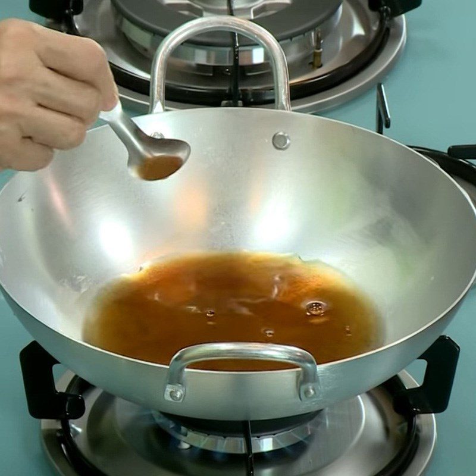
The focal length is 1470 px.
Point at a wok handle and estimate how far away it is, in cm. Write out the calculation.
Pixel: (242, 354)
Edges: (169, 365), (316, 363)
Size in pixels = sqrt((316 - 169)^2 + (365 - 363)^2) = 147 px
True size: about 8.3 cm
Distance from the camera = focal length * true size / size in pixels = 1470 * 8.3 / 147 = 83.0 cm
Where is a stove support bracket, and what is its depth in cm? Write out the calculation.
Pixel: (431, 381)
Edges: (412, 414), (454, 341)
Size in pixels = sqrt((454 - 412)^2 + (414 - 341)^2) = 84 px
True size: about 5.6 cm
Distance from the camera = focal length * true size / size in pixels = 1470 * 5.6 / 84 = 98.0 cm
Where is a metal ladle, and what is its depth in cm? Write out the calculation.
Pixel: (146, 147)
Edges: (100, 112), (177, 169)
Size in pixels = sqrt((177 - 100)^2 + (169 - 112)^2) = 96 px
True size: about 6.8 cm
Distance from the camera = focal length * true size / size in pixels = 1470 * 6.8 / 96 = 104.1 cm
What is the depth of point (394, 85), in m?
1.345
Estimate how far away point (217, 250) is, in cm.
113.1
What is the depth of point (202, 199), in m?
1.149
